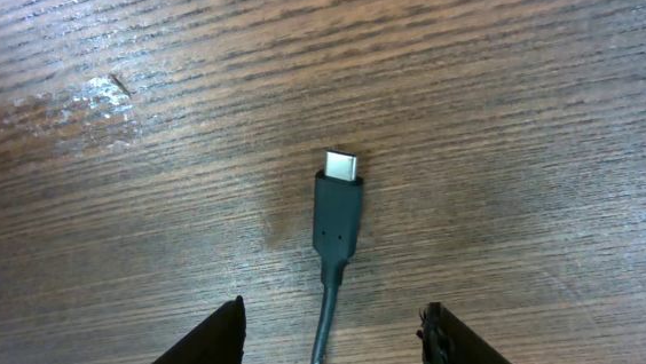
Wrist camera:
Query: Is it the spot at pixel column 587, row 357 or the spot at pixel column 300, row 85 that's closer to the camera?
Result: the spot at pixel column 300, row 85
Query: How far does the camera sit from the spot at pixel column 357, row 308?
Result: roughly 4.5 inches
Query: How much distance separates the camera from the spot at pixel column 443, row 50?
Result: roughly 3.2 inches
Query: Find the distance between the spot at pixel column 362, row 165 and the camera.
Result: roughly 3.8 inches
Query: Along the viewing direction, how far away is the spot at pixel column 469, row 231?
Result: roughly 4.0 inches
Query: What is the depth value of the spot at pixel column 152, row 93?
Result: roughly 3.6 inches
